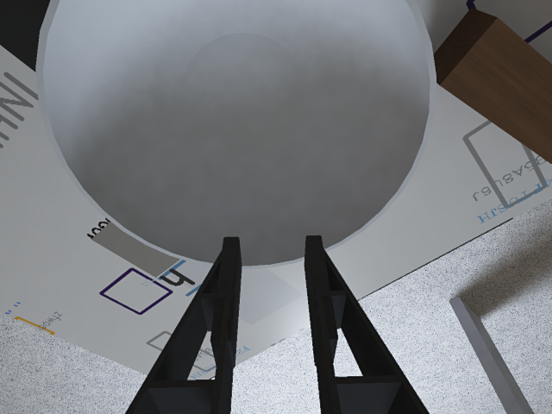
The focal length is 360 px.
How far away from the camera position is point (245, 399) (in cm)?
204.8

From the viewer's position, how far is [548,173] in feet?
0.907

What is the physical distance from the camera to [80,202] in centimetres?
27.4

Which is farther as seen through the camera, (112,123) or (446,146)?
(446,146)

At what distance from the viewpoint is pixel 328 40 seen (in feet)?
0.665

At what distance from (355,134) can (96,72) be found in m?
0.153

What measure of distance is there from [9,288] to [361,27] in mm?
361

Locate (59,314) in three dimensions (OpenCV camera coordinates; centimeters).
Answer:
(-21.2, 10.5, 35.4)

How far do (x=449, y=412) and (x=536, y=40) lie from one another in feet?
8.702

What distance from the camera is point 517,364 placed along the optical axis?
1.936 meters

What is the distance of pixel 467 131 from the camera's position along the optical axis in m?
0.252

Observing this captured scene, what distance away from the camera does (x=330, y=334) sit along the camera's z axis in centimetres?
8.5

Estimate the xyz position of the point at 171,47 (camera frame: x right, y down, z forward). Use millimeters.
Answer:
(-59, -90, 204)

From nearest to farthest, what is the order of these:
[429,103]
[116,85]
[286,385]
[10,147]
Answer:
[429,103]
[116,85]
[10,147]
[286,385]

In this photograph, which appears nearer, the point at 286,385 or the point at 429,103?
the point at 429,103

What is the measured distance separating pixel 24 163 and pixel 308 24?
0.695 feet

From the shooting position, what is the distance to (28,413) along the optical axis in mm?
2037

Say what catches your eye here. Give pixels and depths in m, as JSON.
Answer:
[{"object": "bowl", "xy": [237, 117], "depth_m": 0.234}, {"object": "block", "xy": [499, 78], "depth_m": 0.201}]
